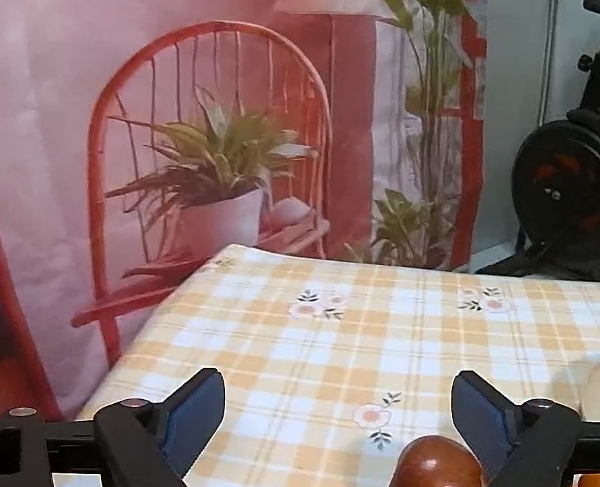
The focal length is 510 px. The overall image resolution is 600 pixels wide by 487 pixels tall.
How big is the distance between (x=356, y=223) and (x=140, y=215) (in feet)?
1.427

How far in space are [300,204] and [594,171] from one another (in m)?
0.975

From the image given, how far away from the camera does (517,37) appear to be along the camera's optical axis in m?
1.521

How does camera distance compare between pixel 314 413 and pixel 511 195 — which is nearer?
pixel 314 413

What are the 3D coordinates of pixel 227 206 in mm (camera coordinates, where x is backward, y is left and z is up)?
(-726, 105, 54)

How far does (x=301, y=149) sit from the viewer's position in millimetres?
795

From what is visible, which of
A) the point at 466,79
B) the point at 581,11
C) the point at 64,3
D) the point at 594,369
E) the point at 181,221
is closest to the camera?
the point at 594,369

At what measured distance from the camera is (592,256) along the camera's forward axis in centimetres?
138.3

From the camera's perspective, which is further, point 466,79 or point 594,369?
point 466,79

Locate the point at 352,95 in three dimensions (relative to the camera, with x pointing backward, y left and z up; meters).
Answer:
(-0.832, -0.086, 0.251)

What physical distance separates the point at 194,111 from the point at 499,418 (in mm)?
618

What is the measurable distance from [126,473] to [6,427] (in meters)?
0.031

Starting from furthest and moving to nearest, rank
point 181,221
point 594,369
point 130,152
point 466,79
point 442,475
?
point 466,79 → point 181,221 → point 130,152 → point 594,369 → point 442,475

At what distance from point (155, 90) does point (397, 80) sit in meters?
0.478

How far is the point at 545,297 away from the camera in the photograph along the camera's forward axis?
1.786ft

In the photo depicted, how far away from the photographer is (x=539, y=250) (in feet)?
5.074

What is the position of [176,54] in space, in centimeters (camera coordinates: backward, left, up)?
(-60.3, 15.9, 23.9)

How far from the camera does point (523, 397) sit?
39.8 centimetres

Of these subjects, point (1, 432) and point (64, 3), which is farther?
point (64, 3)

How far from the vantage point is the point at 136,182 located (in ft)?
2.052

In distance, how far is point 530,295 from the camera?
0.555 metres

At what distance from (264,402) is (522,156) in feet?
4.639

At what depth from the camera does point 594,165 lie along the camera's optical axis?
1.282 metres
